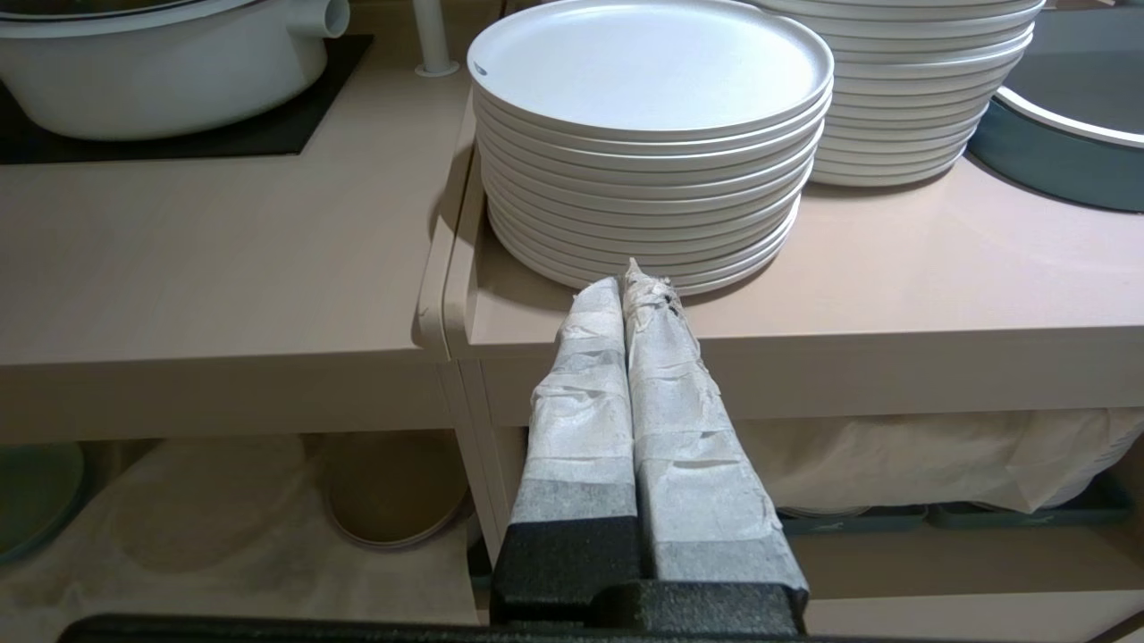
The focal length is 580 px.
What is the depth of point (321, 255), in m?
0.437
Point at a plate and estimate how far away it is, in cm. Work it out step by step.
Location: (569, 61)
Endpoints: (470, 70), (832, 70)
Size in the image = 832 - 470 = 362 px
Real size ≈ 22.9 cm
Distance = focal length * real size / size in the image = 580 * 22.9 / 362 = 36.7 cm
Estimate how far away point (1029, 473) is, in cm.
65.1
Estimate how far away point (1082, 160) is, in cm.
44.7
